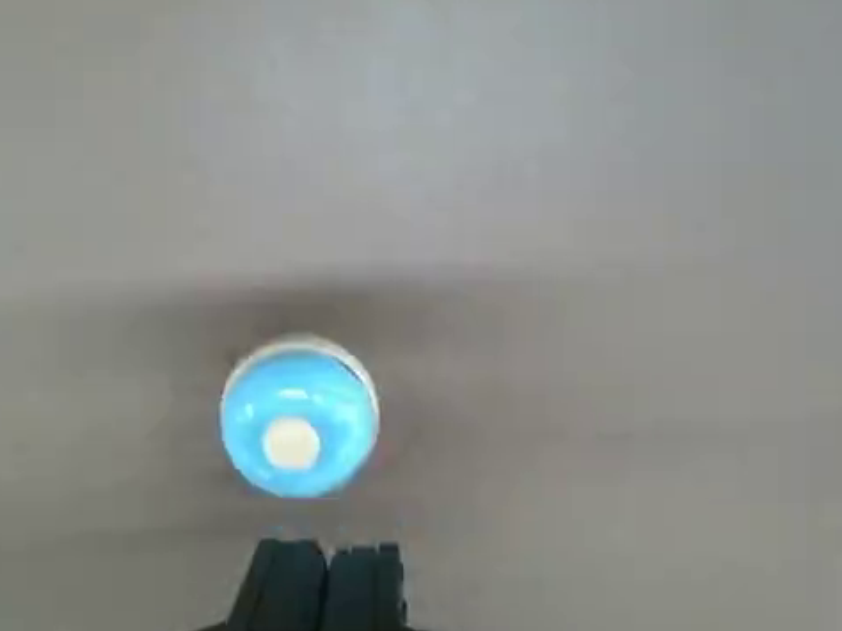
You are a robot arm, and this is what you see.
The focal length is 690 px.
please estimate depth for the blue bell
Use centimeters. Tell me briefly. 24.9 cm or so.
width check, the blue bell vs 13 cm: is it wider no
